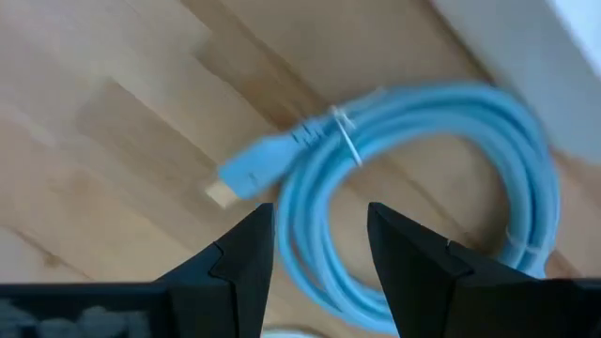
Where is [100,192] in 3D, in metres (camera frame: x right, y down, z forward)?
(-0.094, 0.011, 0.143)

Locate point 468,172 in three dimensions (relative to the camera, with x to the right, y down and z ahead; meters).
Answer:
(0.084, 0.001, 0.151)

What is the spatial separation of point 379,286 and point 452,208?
0.186ft

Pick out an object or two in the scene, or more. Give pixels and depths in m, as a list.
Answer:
- blue coil [423,198]: 0.154 m

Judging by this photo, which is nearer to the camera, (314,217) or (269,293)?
(314,217)

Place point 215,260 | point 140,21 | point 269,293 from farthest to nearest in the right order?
point 269,293, point 140,21, point 215,260

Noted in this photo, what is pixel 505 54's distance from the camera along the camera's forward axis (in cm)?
12.5

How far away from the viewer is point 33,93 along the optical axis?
0.13m

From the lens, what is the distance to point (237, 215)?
0.15m

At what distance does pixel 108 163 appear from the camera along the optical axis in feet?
0.46

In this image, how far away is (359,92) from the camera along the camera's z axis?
0.14 metres

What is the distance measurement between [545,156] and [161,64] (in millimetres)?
177

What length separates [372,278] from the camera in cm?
16.4

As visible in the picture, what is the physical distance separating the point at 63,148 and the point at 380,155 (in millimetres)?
146

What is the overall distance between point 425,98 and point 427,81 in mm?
18

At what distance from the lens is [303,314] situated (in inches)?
6.58

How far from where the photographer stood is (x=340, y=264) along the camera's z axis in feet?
0.48

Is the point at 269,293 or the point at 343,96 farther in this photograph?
the point at 269,293
